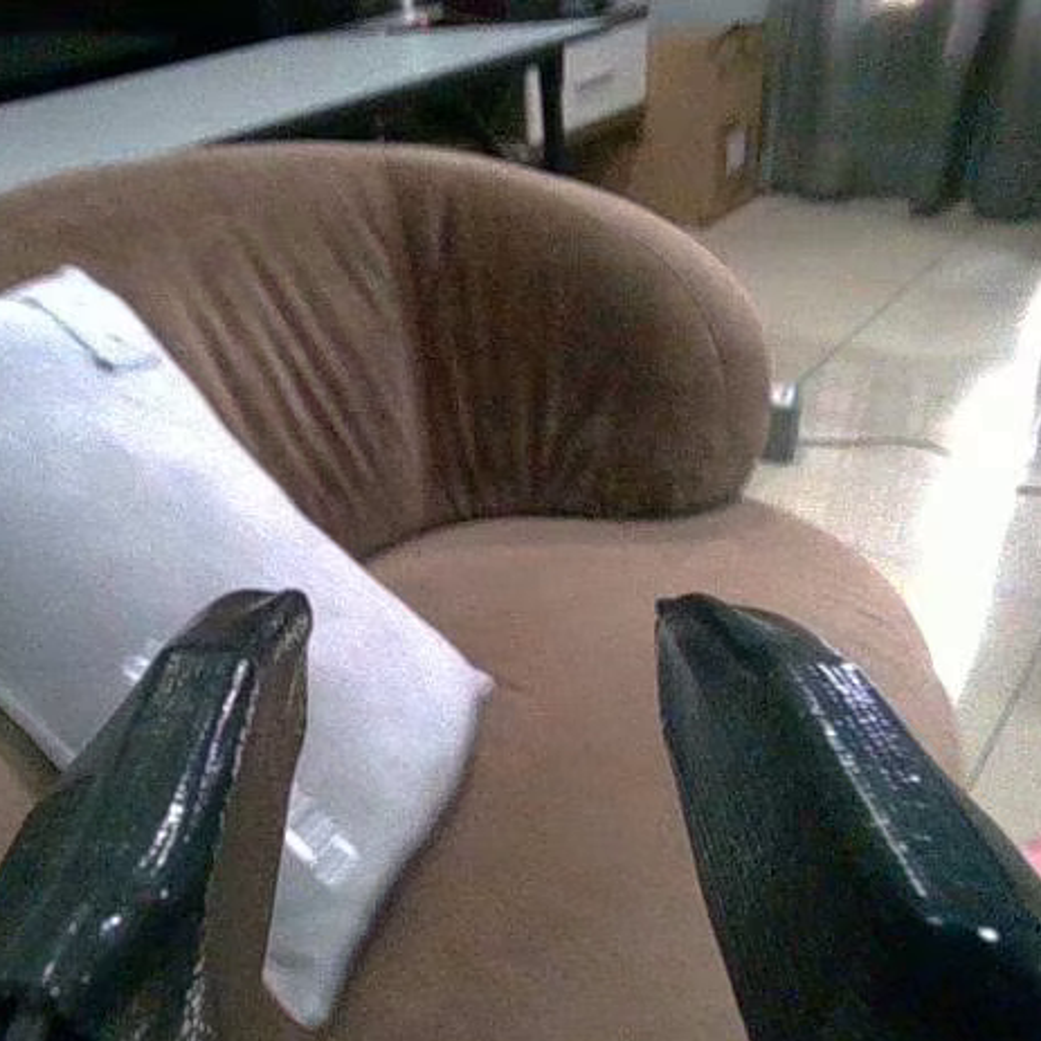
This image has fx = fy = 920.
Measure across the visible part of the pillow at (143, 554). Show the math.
Actual size ≈ 20.5 cm
Endpoints: (2, 706), (241, 450)
Apparent size = √((241 − 2)² + (706 − 450)²) = 350 px
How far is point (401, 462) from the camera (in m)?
0.83
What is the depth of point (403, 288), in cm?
81.2
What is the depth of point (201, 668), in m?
0.07
